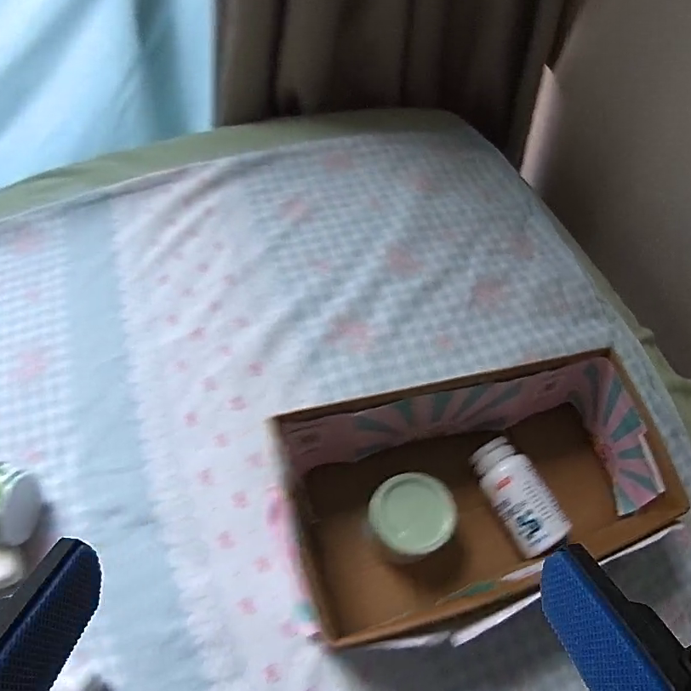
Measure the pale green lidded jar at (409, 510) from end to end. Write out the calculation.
Actual size ≈ 6.9 cm
Edges: (394, 475), (429, 553)
Size in the image = √((429 − 394)² + (553 − 475)²) = 85 px
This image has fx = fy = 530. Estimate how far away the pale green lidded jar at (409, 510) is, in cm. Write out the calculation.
Distance from the camera = focal length × actual size / size in the image = 530 × 6.9 / 85 = 43.0 cm
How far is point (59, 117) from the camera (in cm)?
79.3
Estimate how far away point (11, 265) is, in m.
0.58
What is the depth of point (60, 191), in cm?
63.6
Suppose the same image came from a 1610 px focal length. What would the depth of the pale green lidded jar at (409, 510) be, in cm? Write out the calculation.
Distance from the camera = focal length × actual size / size in the image = 1610 × 6.9 / 85 = 130.7 cm
